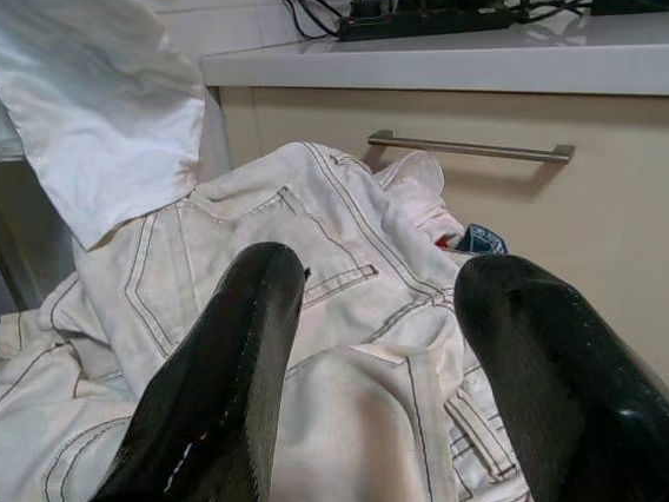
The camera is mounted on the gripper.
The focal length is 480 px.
> As seen in the photo, which lies farther from the camera: the spot at (21, 4) or the spot at (472, 250)? Reply in plain English.
The spot at (472, 250), it's more distant.
> Of the spot at (156, 174) and the spot at (393, 494), which sits deeper in the scene? Reply in plain English.
That's the spot at (156, 174).
> Quick one: depth of the spot at (333, 328)? Reply in plain English.
Approximately 251 millimeters.
> the spot at (34, 429) or the spot at (492, 337) nearer to camera
Reply in plain English.
I'd say the spot at (492, 337).
> need distance the spot at (472, 250) to the spot at (156, 174)
Reply in plain English.
About 246 millimeters.
> Not the pixel distance, the real one: how far is the spot at (492, 337) from the spot at (21, 4)? Reply in plain English.
~334 millimeters
